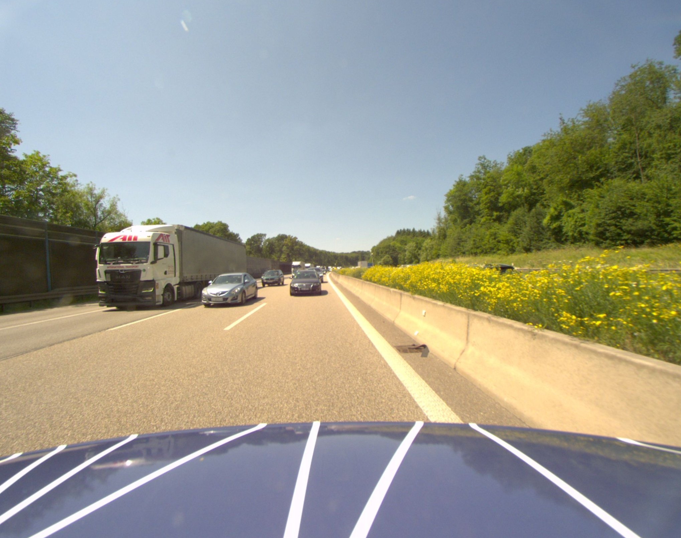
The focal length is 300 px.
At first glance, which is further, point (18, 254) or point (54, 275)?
point (54, 275)

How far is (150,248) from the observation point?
12.3 m

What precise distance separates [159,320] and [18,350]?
401 centimetres

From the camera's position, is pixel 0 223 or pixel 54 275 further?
pixel 54 275

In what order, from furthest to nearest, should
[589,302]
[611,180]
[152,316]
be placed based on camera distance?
[611,180]
[152,316]
[589,302]

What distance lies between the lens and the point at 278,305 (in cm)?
1364

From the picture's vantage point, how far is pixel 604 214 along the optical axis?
3250 centimetres

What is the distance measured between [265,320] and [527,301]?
7657 millimetres

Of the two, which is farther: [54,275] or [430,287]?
[54,275]

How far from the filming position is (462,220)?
68.0 meters

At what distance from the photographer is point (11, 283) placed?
46.2ft

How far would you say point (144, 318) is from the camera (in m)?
10.7

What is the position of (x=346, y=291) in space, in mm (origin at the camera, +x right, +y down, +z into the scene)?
(277, 1479, 20091)

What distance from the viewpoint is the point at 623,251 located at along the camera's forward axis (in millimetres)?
29523

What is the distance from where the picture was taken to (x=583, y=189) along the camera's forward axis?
39156 mm

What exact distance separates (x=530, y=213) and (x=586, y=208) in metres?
7.45

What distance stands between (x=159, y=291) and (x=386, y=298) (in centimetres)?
999

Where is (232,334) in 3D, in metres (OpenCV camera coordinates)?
(-2.86, 1.72, 7.73)

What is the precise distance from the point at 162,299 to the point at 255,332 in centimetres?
763

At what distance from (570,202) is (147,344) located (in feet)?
148

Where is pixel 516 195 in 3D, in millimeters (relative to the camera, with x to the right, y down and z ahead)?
(29860, -12529, 54826)

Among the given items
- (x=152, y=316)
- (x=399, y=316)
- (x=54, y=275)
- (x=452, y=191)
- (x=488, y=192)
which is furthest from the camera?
(x=452, y=191)

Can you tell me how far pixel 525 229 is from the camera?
147 ft
